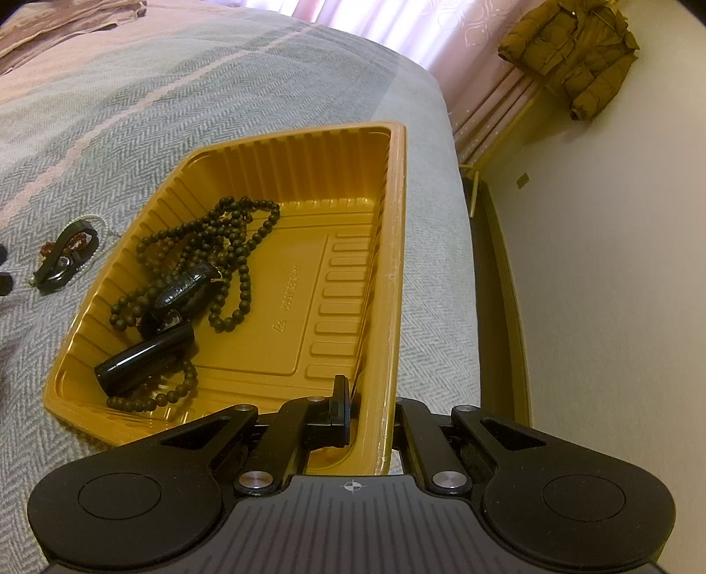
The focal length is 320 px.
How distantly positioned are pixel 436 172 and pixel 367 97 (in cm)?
25.9

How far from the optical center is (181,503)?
4.8 centimetres

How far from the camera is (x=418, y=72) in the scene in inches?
35.76

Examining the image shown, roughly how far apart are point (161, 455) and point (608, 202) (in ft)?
5.097

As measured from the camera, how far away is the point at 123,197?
25.9 centimetres

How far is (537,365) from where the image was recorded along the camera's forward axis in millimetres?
1229

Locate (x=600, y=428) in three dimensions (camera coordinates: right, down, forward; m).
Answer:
(0.838, 0.370, 0.833)

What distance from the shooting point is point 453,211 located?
458 millimetres

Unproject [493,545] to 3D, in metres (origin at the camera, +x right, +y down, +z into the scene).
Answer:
(0.023, 0.037, 0.040)

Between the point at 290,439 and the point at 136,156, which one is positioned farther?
the point at 136,156

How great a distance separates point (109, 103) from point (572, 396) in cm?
148.7

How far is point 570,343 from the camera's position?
1.088 m

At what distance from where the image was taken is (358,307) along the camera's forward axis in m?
0.211

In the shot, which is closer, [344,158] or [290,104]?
[344,158]

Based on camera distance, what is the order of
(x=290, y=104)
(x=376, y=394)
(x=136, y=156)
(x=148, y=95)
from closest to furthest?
(x=376, y=394) < (x=136, y=156) < (x=148, y=95) < (x=290, y=104)

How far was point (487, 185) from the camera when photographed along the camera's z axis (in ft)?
6.274

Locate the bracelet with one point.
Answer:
(66, 254)

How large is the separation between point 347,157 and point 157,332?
0.649 ft

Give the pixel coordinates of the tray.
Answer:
(397, 265)
